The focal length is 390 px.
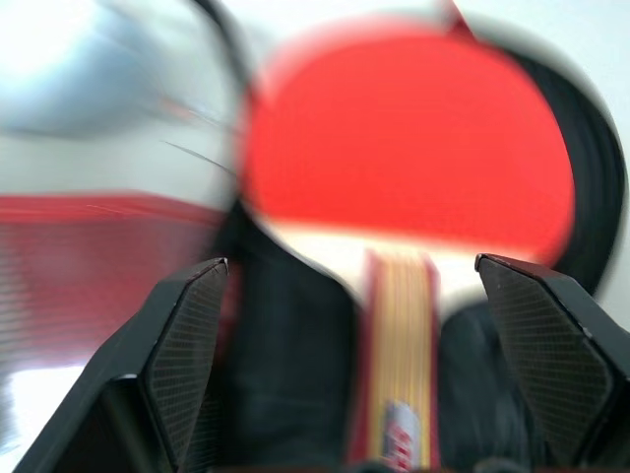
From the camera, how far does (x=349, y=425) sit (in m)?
0.151

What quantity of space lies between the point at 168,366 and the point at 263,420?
102 mm

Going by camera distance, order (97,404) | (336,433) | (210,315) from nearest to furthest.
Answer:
(97,404) → (210,315) → (336,433)

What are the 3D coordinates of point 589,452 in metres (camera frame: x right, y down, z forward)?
(0.046, 0.036, 0.064)

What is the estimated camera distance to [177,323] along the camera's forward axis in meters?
0.070

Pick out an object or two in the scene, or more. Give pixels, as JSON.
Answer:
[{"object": "table tennis paddle", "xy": [409, 127]}]

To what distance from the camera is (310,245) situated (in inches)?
7.33

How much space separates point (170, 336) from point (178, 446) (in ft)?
0.067

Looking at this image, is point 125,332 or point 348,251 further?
point 348,251

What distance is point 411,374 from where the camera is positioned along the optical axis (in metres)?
0.158

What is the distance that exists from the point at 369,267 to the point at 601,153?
0.142m

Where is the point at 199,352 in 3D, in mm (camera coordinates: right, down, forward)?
(-23, 24, 79)

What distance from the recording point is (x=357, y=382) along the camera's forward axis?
0.158 m

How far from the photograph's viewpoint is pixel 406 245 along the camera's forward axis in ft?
0.601

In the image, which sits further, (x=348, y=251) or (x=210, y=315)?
(x=348, y=251)

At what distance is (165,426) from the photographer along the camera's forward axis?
2.51 inches

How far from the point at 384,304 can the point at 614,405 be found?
112 millimetres

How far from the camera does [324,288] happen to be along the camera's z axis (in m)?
0.177
